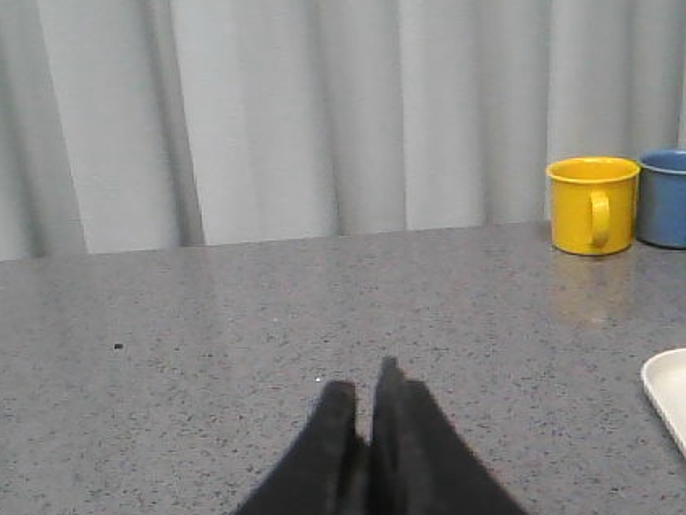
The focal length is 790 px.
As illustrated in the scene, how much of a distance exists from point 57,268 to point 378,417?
693 mm

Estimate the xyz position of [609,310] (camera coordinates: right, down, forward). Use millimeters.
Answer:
(193, 39, 566)

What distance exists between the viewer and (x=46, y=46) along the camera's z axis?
717 mm

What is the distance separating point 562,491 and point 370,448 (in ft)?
0.96

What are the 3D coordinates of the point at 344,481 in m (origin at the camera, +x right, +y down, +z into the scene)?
(0.000, 0.026, 0.091)

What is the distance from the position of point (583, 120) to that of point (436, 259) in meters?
0.19

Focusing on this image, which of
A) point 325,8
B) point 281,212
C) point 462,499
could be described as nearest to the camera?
point 462,499

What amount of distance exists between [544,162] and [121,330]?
0.41 metres

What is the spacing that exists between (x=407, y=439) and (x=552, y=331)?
46.6 cm

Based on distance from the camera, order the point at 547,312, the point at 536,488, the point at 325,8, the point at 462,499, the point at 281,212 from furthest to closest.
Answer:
the point at 281,212, the point at 325,8, the point at 547,312, the point at 536,488, the point at 462,499

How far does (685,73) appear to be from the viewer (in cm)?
70.7

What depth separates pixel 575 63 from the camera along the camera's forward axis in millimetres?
699

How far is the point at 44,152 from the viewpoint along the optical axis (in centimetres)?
77.3

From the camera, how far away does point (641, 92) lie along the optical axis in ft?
2.36

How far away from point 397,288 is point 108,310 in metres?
0.24

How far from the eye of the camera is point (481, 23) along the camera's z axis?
0.71 meters

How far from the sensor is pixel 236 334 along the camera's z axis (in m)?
0.59

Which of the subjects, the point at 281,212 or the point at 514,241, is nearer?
the point at 514,241

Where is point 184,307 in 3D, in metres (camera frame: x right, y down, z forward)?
(-0.128, 0.040, 0.647)

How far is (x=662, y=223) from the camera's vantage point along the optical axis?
0.66 metres

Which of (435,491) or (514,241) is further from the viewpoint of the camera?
(514,241)

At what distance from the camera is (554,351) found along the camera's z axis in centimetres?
51.8

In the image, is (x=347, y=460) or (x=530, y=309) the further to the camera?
(x=530, y=309)
